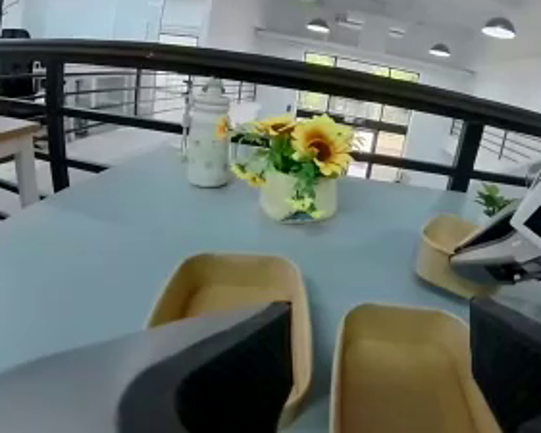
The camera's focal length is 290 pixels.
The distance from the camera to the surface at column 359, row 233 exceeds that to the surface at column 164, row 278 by 107 millimetres.
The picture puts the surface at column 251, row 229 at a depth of 450 millimetres.
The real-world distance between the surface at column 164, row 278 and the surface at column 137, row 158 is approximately 428 millimetres.
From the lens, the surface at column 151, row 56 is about 791 millimetres away.
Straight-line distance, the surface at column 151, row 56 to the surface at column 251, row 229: 663 millimetres.
